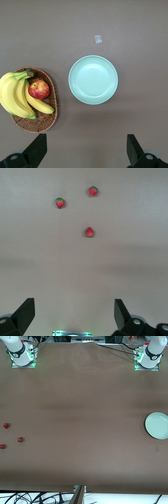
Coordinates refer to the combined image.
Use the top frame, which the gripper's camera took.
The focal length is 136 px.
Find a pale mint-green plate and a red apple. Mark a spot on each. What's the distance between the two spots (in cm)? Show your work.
Pale mint-green plate: at (93, 79), depth: about 56.3 cm
Red apple: at (39, 89), depth: about 52.2 cm
Gap in the image plane: about 21.1 cm
Depth gap = 56.3 - 52.2 = 4.1 cm
Total distance = sqrt(gap in the image plane^2 + depth gap^2) = sqrt(21.1^2 + 4.1^2) = 21.5 cm
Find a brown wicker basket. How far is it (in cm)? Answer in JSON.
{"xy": [40, 124], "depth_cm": 59.1}
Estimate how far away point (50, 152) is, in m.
0.625
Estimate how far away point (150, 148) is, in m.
0.600
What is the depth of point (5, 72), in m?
0.581
